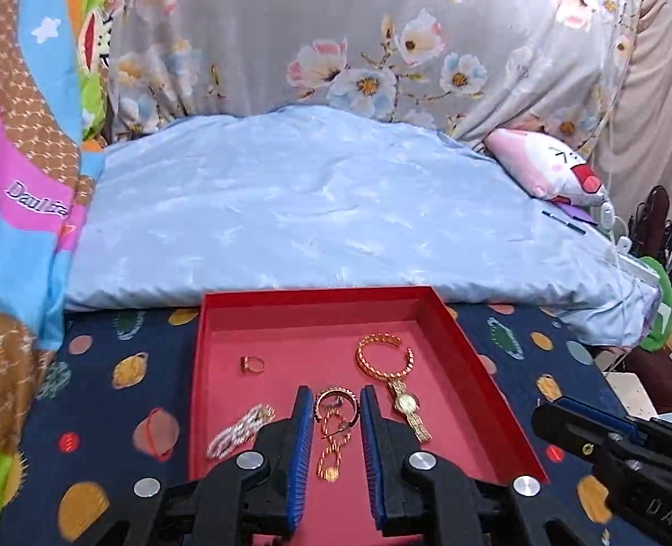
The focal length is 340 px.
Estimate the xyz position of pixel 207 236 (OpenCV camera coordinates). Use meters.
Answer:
(-0.165, -0.050, 0.418)

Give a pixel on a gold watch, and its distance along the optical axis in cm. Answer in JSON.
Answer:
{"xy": [405, 398], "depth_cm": 28.6}

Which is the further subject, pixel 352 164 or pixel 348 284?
pixel 352 164

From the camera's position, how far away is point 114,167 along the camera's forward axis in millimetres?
605

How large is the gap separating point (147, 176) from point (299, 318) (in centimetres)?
46.1

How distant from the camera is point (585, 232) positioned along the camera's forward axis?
754 mm

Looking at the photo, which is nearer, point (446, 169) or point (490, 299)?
point (490, 299)

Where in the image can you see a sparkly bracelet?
(241, 432)

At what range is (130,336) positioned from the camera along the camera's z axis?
12.38 inches

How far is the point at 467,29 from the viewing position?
2.739ft

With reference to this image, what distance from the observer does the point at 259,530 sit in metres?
0.056

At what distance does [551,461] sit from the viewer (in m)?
0.242

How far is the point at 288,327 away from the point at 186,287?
11.7cm

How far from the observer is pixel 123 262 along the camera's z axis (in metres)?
0.350

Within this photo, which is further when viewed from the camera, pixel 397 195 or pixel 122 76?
pixel 122 76

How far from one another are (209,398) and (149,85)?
39.74 inches

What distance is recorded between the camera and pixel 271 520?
55mm

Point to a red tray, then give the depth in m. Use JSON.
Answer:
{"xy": [480, 379], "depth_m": 0.274}

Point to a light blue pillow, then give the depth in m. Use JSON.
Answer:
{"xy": [336, 223], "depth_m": 0.491}

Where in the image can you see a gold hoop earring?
(336, 404)

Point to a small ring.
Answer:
(250, 364)

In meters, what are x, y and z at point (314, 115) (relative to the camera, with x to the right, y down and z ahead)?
(-0.065, -0.490, 0.986)

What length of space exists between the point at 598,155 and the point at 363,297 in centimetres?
127.1
